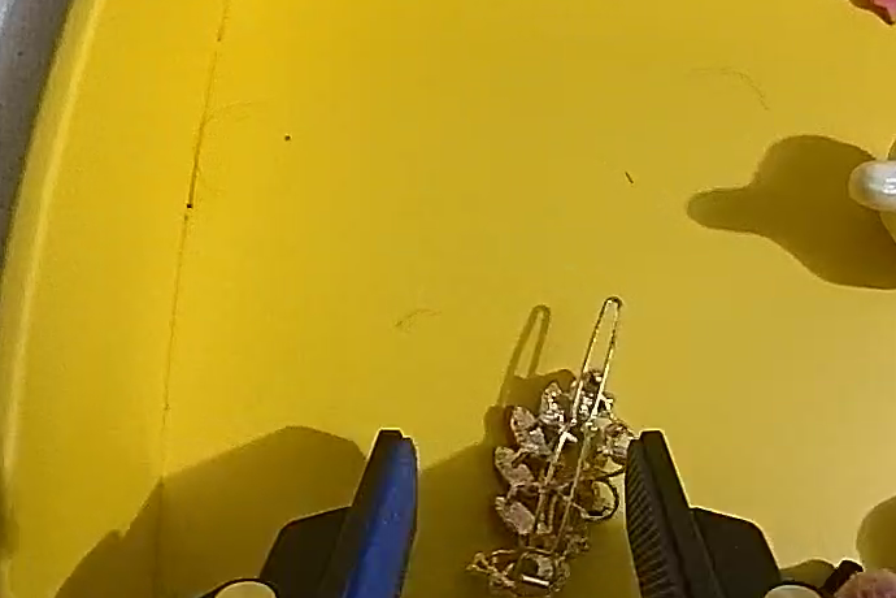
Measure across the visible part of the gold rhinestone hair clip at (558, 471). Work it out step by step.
Actual span ≈ 4.7 cm
Endpoints: (531, 596), (588, 336)
Span in the image = √((588 - 531)² + (596 - 336)²) = 266 px
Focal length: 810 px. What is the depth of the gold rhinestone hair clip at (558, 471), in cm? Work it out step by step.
Distance from the camera = focal length × actual span / span in the image = 810 × 4.7 / 266 = 14.3 cm
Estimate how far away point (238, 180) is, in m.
0.151
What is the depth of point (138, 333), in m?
0.122
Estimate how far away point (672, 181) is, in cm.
15.8
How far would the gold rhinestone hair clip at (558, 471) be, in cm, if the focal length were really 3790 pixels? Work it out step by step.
Distance from the camera = focal length × actual span / span in the image = 3790 × 4.7 / 266 = 67.0 cm
